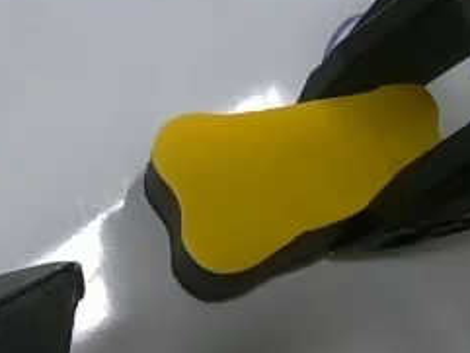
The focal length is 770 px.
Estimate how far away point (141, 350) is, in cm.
15.4
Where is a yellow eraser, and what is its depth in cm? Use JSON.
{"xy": [256, 190], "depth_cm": 14.7}
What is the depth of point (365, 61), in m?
0.163
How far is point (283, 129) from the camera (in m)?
0.154
